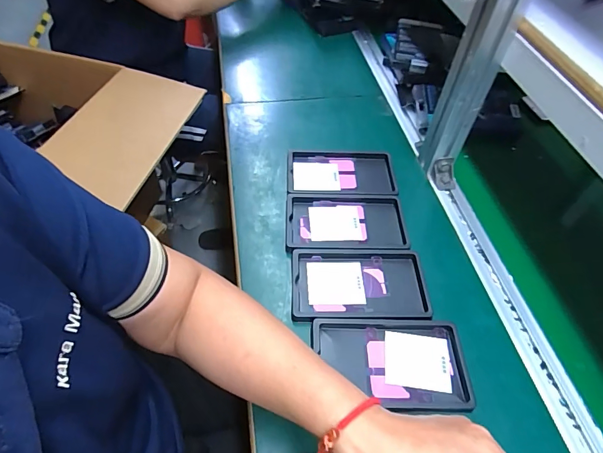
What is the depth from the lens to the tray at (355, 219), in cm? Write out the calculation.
Edge pixels: (285, 222), (403, 222)
Physical span parallel to the image plane ~ 16.0 cm
Span in the image = 403 - 285 = 118 px
Focal length ~ 380 px
Depth = focal length * physical span / span in the image = 380 * 16.0 / 118 = 51.5 cm
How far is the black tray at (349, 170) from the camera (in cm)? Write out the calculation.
Edge pixels: (288, 172), (393, 174)
Physical span parallel to the image plane ~ 15.9 cm
Span in the image = sqrt((393 - 288)**2 + (174 - 172)**2) = 105 px
Depth = focal length * physical span / span in the image = 380 * 15.9 / 105 = 57.5 cm
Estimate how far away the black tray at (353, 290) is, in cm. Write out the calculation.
Edge pixels: (291, 289), (426, 289)
Physical span parallel to the image plane ~ 16.3 cm
Span in the image = 426 - 291 = 135 px
Depth = focal length * physical span / span in the image = 380 * 16.3 / 135 = 45.9 cm
